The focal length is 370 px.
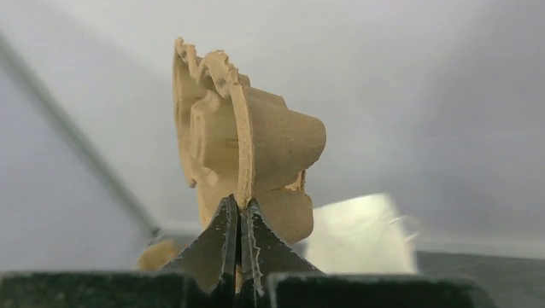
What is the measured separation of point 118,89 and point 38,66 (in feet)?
0.735

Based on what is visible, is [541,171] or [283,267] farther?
[541,171]

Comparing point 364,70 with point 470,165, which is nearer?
point 364,70

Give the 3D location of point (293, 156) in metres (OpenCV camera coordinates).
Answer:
(0.009, 0.001, 0.162)

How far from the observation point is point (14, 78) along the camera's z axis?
0.797 meters

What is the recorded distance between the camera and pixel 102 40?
693 mm

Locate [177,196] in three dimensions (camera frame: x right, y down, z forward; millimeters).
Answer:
(-250, 112, 949)

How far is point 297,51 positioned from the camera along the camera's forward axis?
22.52 inches

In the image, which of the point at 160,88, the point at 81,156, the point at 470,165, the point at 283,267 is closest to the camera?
the point at 283,267

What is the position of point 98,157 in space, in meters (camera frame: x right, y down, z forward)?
(-0.464, 0.009, 0.950)

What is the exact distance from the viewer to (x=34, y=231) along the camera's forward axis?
80.8cm

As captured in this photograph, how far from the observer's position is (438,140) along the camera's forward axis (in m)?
0.585

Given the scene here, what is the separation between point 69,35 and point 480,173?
2.578 feet

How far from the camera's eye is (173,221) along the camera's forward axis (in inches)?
40.82

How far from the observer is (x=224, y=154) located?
0.191 meters

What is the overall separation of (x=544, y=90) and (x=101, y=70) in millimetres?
749

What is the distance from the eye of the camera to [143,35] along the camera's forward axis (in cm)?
65.1

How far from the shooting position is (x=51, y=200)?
85.1cm

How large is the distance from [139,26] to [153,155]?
0.330 metres

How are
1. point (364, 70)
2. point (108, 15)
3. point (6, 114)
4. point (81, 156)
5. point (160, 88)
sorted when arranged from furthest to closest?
point (81, 156) → point (6, 114) → point (160, 88) → point (108, 15) → point (364, 70)

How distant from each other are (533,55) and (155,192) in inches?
32.94

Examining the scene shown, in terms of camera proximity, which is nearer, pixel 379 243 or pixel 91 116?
pixel 379 243

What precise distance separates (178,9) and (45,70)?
1.398 feet
